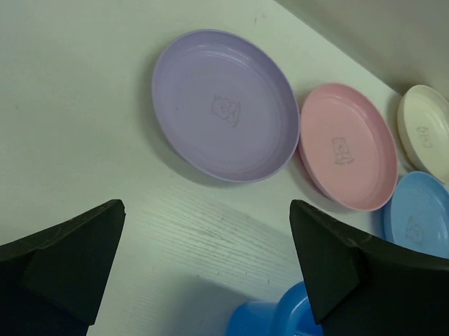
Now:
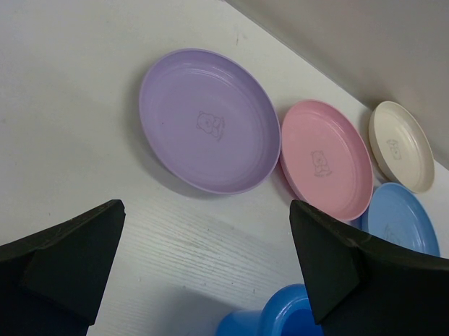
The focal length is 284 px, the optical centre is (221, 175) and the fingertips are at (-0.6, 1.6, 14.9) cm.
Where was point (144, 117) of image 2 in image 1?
[157, 103]
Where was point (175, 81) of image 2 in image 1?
[189, 64]
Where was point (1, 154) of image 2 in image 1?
[16, 141]
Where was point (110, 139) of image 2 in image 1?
[123, 126]
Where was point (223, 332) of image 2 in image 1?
[237, 322]
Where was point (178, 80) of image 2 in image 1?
[192, 63]
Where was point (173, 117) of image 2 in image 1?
[187, 102]
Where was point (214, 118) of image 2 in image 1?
[230, 103]
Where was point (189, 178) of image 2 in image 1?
[203, 166]
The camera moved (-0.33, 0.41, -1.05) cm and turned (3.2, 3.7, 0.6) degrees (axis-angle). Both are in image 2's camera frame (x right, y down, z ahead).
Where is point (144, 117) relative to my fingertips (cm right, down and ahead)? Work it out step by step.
In image 1: (157, 103)
Lens distortion: small
Without the rotation = (157, 103) rotated by (-3.2, -3.7, -0.6) degrees = (138, 119)
Shift in x = 138 - 144 = -6 px, too small to triangulate
Depth by eye ≈ 32.3 cm
Right of the camera = (x - centre x) · depth / focal length = (144 - 221) · 32.3 / 284 = -8.8 cm
Down from the camera = (y - centre y) · depth / focal length = (117 - 175) · 32.3 / 284 = -6.6 cm
From the fingertips = (right, down, depth) - fingertips = (-8.8, -6.6, 32.3) - (-0.6, 1.6, 14.9) = (-8.2, -8.2, 17.4) cm
Would the fingertips close on that exact spot? no
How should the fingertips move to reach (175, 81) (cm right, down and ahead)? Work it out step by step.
In image 1: (189, 64)
Lens distortion: small
Without the rotation = (189, 64) rotated by (-3.2, -3.7, -0.6) degrees = (170, 81)
Shift in x = 170 - 175 = -5 px, too small to triangulate
Depth by eye ≈ 36.4 cm
Right of the camera = (x - centre x) · depth / focal length = (175 - 221) · 36.4 / 284 = -5.9 cm
Down from the camera = (y - centre y) · depth / focal length = (81 - 175) · 36.4 / 284 = -12.0 cm
From the fingertips = (right, down, depth) - fingertips = (-5.9, -12.0, 36.4) - (-0.6, 1.6, 14.9) = (-5.3, -13.6, 21.5) cm
Would the fingertips close on that exact spot? no
